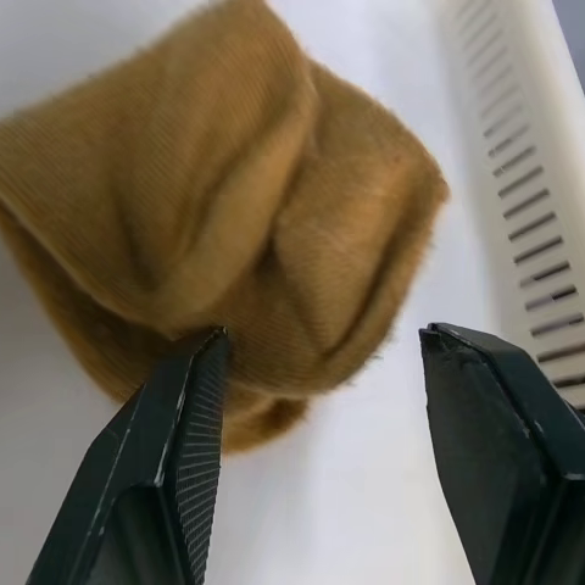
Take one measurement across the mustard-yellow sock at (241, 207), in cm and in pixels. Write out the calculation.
Actual size ≈ 8.9 cm
Edges: (57, 326), (390, 113)
Size in the image = √((390 − 57)² + (326 − 113)²) = 395 px
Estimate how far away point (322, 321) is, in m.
0.095
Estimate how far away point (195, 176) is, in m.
0.096
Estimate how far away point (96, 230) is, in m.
0.094
